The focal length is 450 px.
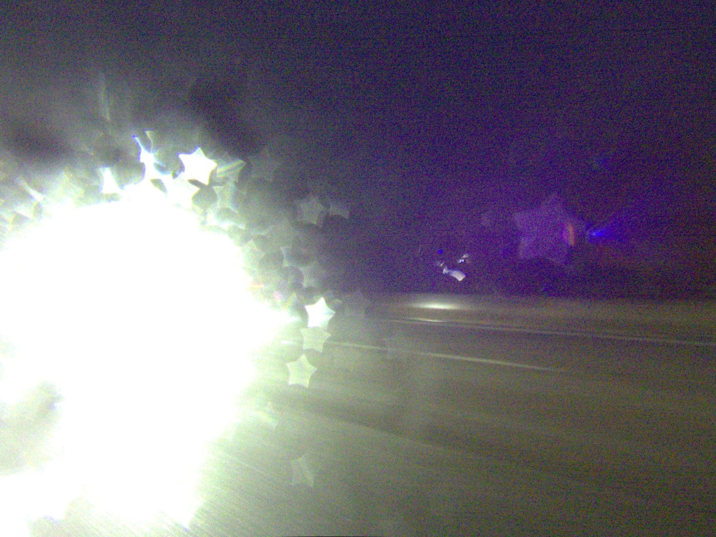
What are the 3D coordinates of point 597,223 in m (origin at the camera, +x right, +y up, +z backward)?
(17.56, 3.22, -33.85)

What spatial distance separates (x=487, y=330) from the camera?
10.9 m

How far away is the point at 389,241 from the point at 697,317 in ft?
120

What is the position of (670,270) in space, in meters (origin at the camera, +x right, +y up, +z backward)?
(22.30, -0.15, -33.13)

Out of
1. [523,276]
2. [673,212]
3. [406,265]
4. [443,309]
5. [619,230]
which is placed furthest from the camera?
[406,265]

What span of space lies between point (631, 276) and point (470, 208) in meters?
14.6

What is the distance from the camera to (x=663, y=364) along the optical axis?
22.3 feet

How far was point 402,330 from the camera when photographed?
10.8 metres

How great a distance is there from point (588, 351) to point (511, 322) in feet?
12.2

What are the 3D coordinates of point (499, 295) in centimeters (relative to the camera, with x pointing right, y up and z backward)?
(378, -69, -1217)

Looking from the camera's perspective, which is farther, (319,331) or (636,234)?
(636,234)

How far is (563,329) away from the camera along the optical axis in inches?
430

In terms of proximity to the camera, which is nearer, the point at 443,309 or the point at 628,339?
the point at 628,339

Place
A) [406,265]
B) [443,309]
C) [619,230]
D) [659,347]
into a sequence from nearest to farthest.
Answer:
[659,347], [443,309], [619,230], [406,265]

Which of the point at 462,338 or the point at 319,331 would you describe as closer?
the point at 462,338

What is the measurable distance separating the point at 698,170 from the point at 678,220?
394 centimetres

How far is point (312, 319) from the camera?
13431mm

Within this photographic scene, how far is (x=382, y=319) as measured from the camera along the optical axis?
13.5 metres

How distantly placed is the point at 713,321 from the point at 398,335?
6376mm

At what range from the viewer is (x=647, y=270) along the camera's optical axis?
3261 centimetres

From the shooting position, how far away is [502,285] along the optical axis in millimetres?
12097

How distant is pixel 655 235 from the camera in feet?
106

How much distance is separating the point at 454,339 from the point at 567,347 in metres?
2.08
